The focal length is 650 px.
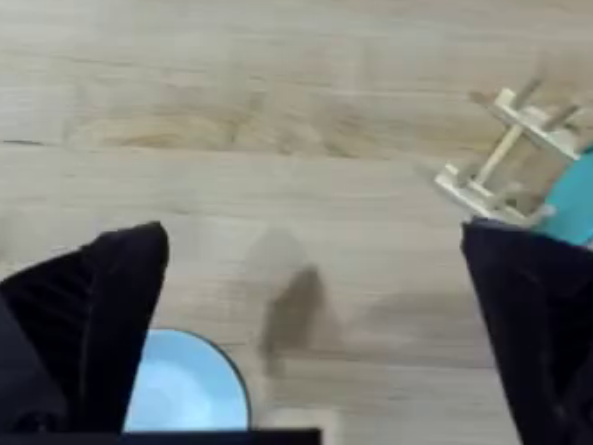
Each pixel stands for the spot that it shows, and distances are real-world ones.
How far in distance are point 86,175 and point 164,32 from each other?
119mm

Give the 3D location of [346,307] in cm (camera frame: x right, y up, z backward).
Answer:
(3.3, -5.5, -43.1)

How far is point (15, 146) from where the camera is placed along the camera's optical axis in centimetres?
46.4

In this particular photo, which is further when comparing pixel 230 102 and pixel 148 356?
pixel 230 102

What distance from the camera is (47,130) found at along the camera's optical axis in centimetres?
46.5

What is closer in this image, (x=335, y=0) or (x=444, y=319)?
(x=444, y=319)

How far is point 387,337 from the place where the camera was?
42.5cm

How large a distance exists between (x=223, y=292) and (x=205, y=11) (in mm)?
207

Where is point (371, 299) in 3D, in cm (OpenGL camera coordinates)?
(4.9, -5.1, -43.0)

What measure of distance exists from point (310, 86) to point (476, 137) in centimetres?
12.2

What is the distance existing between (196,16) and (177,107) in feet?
0.237

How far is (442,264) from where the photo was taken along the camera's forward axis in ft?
1.417

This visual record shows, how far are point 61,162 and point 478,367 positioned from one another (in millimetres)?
314

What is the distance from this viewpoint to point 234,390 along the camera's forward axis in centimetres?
41.9

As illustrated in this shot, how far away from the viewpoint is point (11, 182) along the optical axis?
45.9 cm

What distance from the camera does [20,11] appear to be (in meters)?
0.484

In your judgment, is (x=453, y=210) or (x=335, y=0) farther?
(x=335, y=0)

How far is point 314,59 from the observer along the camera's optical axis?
46.4 cm

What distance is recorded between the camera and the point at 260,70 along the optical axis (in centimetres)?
46.5

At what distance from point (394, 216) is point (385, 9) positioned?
0.506 feet

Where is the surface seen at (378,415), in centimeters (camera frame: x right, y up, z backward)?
(5.2, -12.2, -41.7)
